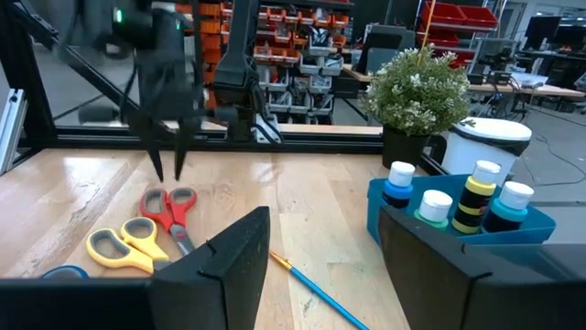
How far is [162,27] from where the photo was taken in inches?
13.29

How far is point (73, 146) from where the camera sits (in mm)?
551

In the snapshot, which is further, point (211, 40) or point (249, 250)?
point (211, 40)

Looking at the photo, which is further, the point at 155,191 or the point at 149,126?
the point at 155,191

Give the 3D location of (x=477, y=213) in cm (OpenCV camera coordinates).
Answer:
(24.1, 6.0, 38.9)

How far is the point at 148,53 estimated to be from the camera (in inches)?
13.18

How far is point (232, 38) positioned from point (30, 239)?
41.2 centimetres

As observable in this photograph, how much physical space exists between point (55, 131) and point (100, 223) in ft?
1.001

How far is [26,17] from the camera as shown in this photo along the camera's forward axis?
454mm

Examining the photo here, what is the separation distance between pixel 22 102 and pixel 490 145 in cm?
200.7

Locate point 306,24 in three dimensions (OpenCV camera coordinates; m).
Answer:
(0.077, -0.970, 2.002)

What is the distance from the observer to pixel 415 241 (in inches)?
3.10

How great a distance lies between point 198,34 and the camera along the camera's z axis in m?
2.167

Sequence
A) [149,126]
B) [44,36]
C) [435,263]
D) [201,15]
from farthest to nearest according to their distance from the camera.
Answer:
[201,15] > [44,36] > [149,126] > [435,263]

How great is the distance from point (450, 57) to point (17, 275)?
2.105 ft

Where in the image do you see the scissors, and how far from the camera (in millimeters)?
(172, 206), 403 millimeters

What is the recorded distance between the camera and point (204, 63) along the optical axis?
228.4cm

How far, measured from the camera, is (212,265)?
6.3 centimetres
